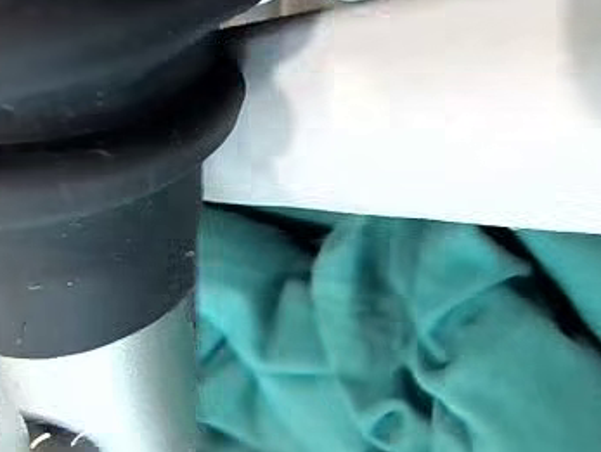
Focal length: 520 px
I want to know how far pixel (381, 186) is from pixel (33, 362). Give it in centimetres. Close to 5.0cm.
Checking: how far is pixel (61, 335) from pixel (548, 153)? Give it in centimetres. It comes to 6.3cm.
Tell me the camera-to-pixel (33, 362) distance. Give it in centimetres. The depth is 6.6cm.
